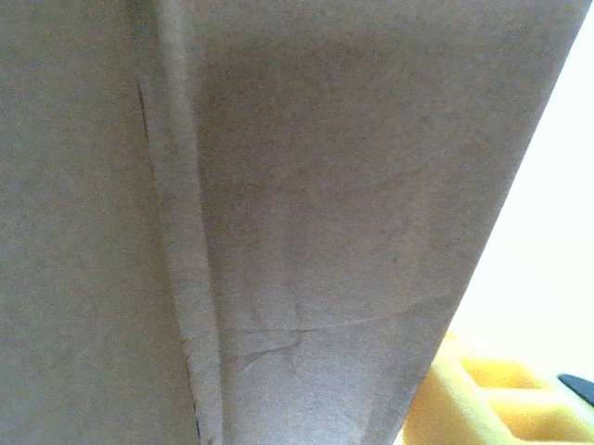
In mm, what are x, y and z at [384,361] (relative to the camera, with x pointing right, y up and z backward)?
(17, -27, -71)

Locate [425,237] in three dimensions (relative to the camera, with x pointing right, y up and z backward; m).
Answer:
(0.021, -0.003, -0.059)

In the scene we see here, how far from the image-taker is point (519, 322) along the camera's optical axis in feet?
0.771

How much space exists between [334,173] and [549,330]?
24.4cm

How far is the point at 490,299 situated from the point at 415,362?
20.3 cm

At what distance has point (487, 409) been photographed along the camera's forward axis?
0.182 ft

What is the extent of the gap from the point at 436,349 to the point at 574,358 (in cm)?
22.1

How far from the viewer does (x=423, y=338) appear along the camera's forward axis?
0.068m

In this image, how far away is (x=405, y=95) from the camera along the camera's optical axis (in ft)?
0.159

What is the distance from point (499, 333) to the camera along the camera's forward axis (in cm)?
24.5

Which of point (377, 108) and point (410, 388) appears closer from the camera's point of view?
point (377, 108)

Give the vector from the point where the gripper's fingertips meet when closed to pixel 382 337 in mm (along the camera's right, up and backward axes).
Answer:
(16, 8, 27)

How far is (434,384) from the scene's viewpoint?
0.064 meters

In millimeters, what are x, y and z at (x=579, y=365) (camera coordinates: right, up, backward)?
(177, -90, -224)

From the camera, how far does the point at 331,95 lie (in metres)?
0.048

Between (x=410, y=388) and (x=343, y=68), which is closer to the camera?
(x=343, y=68)

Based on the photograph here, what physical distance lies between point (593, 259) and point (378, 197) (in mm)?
220

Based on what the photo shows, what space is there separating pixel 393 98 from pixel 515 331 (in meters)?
0.248

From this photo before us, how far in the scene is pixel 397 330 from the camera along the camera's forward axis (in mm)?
68

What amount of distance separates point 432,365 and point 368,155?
43 mm

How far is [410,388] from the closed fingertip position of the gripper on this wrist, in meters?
0.032

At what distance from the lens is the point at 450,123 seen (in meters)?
0.050
